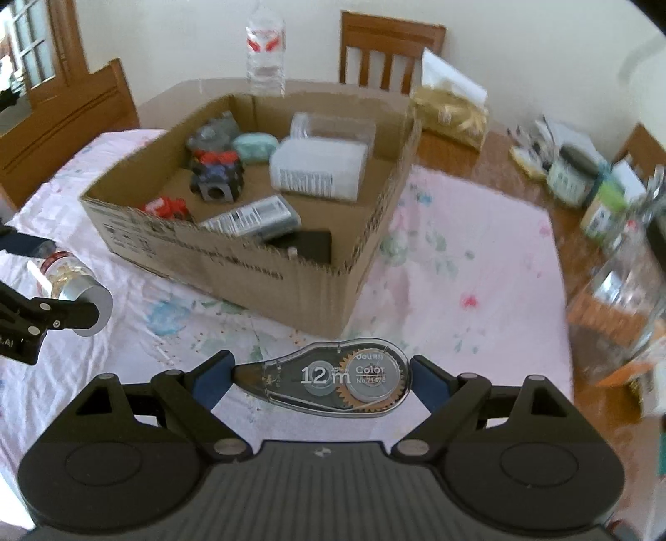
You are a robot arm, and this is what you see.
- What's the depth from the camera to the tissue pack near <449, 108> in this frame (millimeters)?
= 381
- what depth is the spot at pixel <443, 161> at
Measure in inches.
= 14.7
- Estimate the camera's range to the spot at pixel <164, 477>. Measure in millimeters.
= 42
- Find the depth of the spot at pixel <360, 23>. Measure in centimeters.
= 81.8
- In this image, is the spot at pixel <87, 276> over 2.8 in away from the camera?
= yes
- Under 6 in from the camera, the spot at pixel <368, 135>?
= no
